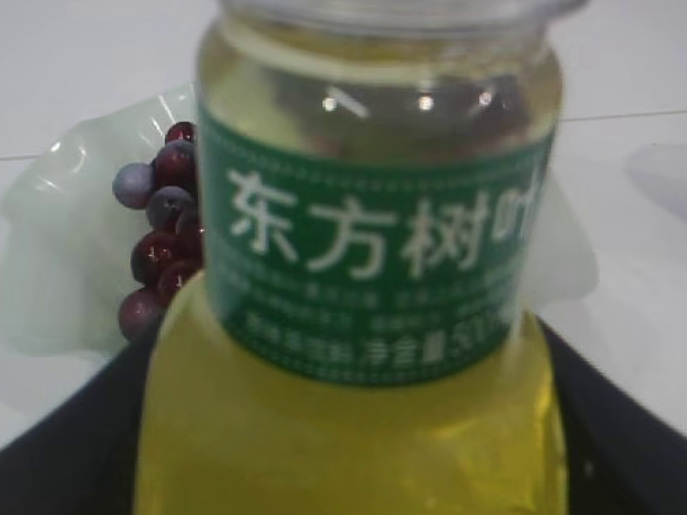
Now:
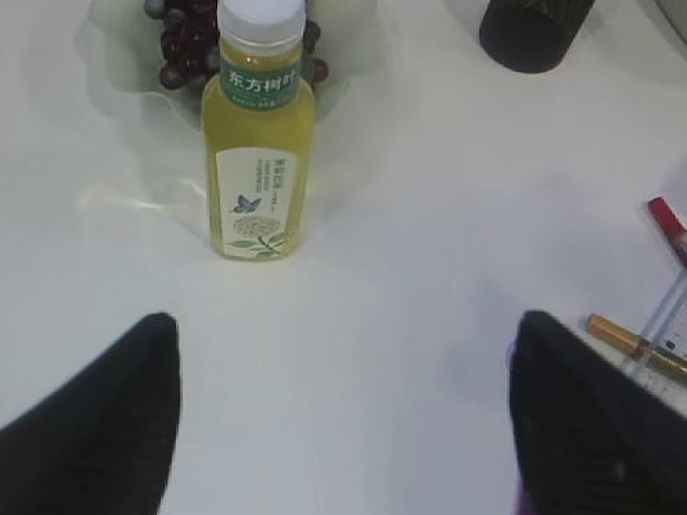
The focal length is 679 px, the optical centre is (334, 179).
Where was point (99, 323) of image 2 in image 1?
out of view
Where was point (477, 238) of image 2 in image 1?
out of view
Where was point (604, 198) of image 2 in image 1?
out of view
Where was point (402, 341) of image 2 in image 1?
out of view
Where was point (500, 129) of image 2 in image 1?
out of view
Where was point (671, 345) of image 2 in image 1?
out of view
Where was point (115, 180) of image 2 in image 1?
out of view
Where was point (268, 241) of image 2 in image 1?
out of view
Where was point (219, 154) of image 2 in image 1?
out of view
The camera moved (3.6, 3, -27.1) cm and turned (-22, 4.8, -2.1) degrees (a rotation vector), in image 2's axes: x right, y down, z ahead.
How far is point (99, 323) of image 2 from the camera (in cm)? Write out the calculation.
Same point in image 1: out of view, so can't triangulate
Depth: about 42.4 cm
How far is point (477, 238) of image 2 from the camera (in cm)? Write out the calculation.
Same point in image 1: out of view, so can't triangulate
Depth: about 49.1 cm
